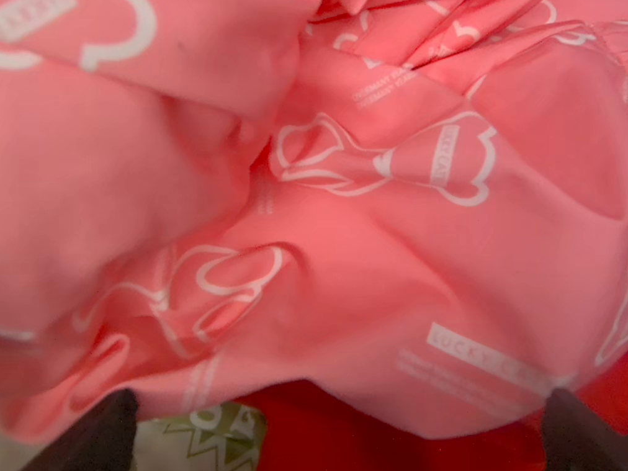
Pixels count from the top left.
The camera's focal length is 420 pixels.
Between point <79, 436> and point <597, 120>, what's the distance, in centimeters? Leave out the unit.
14.4
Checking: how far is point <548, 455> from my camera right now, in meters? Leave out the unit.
0.097
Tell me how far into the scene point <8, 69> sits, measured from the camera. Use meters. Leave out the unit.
0.060
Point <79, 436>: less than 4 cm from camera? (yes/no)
No.
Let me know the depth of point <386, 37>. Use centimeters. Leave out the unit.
12.9
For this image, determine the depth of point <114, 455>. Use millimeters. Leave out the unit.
94
